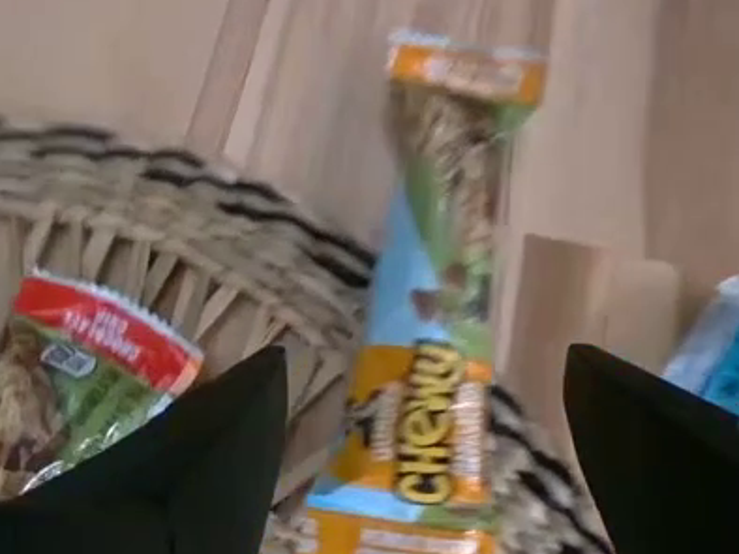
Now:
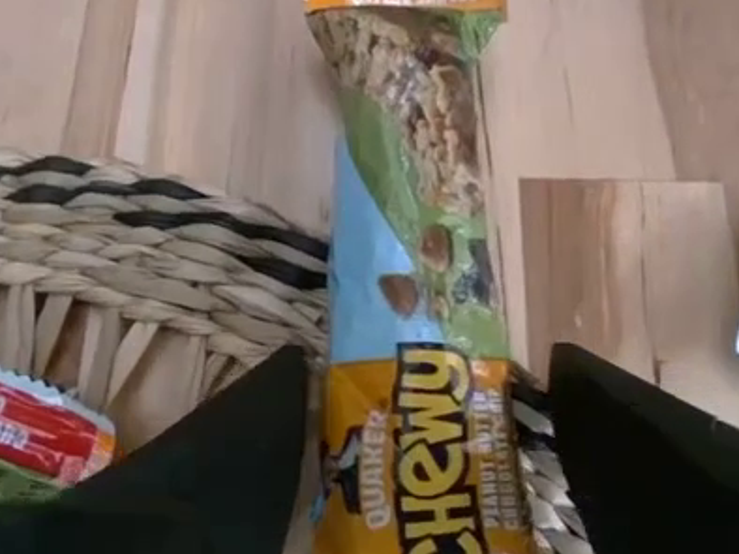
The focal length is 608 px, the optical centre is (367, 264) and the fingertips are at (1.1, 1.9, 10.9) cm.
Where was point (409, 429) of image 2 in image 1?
[414, 398]
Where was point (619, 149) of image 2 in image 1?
[605, 224]
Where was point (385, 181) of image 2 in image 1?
[427, 222]
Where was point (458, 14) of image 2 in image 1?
[501, 105]
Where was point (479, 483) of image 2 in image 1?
[455, 444]
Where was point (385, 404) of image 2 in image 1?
[400, 378]
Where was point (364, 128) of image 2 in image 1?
[419, 180]
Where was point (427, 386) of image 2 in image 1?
[432, 371]
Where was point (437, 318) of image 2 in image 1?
[448, 326]
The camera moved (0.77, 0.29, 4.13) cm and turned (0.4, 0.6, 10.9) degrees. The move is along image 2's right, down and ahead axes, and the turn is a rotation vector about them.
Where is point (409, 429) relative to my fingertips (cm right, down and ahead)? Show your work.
Match in image 1: (414, 398)
Lens distortion: small
With the camera's turn undone = (414, 398) rotated by (-0.4, -0.6, -10.9) degrees = (433, 392)
Parallax in y = 392 − 429 = -37 px
Pixels from centre = 392 − 264 = 128 px
Depth = (focal length × move down − pixels from centre × move ahead) ÷ parallax = (608 × 0.29 − 128 × 4.13) ÷ (-37) = (176.32 − 528.64) ÷ (-37) = -352.32 ÷ (-37) = 9.5 cm
Right of the camera = (x − centre x) × depth ÷ focal length = (409 − 367) × 9.5 ÷ 608 = 0.7 cm
Down from the camera = (y − centre y) × depth ÷ focal length = (429 − 264) × 9.5 ÷ 608 = 2.6 cm
From the fingertips = (right, down, depth) − fingertips = (0.7, 2.6, 9.5) − (1.1, 1.9, 10.9) = (-0.4, 0.7, -1.4) cm
Would closing now pinch that exact spot? yes
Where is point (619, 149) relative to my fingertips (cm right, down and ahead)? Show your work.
Match in image 1: (605, 224)
Lens distortion: small
With the camera's turn undone = (605, 224) rotated by (-0.4, -0.6, -10.9) degrees = (586, 185)
Parallax in y = 185 − 149 = 36 px
Pixels from centre = 185 − 264 = -79 px
Depth = (focal length × move down − pixels from centre × move ahead) ÷ parallax = (608 × 0.29 − (-79) × 4.13) ÷ 36 = (176.32 − (-326.27)) ÷ 36 = 502.59 ÷ 36 = 14.0 cm
Right of the camera = (x − centre x) × depth ÷ focal length = (619 − 367) × 14.0 ÷ 608 = 5.8 cm
Down from the camera = (y − centre y) × depth ÷ focal length = (149 − 264) × 14.0 ÷ 608 = -2.6 cm
From the fingertips = (right, down, depth) − fingertips = (5.8, -2.6, 14.0) − (1.1, 1.9, 10.9) = (4.7, -4.5, 3.1) cm
Would closing now pinch that exact spot? no
